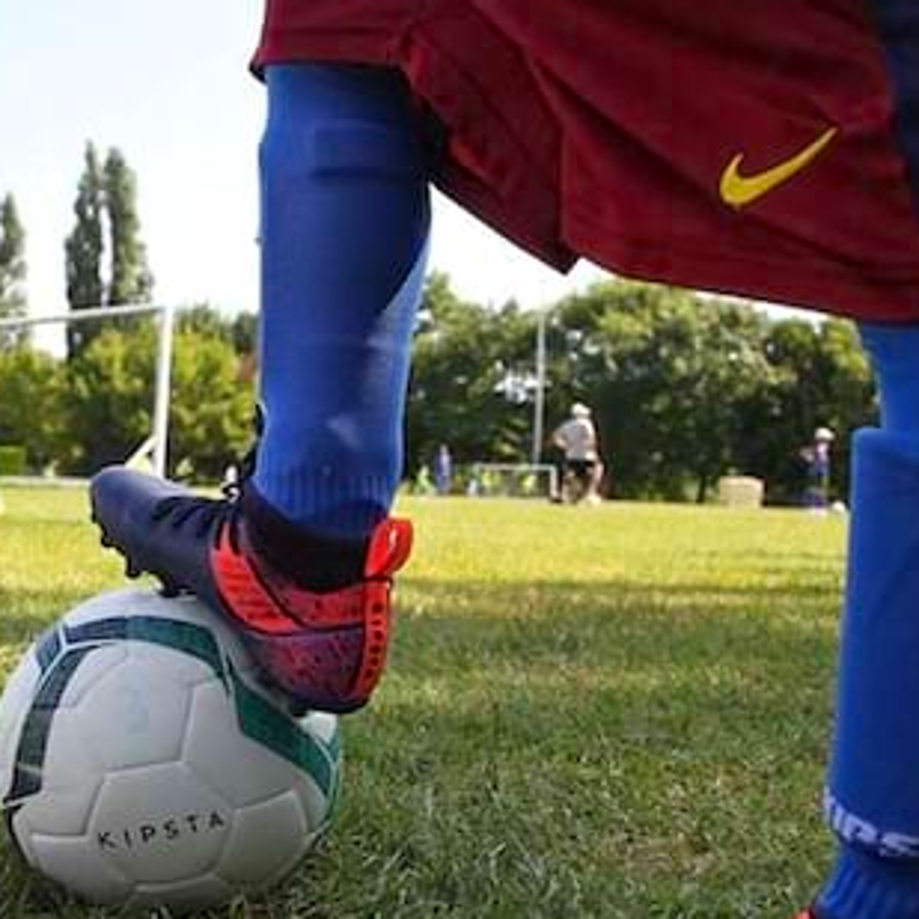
What's the distance from my viewpoint to the soccer ball near [156, 759]? (Unit: m)
1.58 meters
From the soccer ball near [156, 759], how far is the surface at [212, 834]? (Unit: m)
0.06 meters
How far away from the viewer does the surface at [896, 646] sit? (Unit: m)
1.23 meters
Depth estimate for the surface at [289, 340], please. (Unit: m)
1.50 meters
depth of the surface at [727, 10]
(Unit: m)
1.26 meters
Roughly how far is the surface at [896, 646] from the surface at [289, 340] in the actual scene? (Unit: m)
0.42 meters
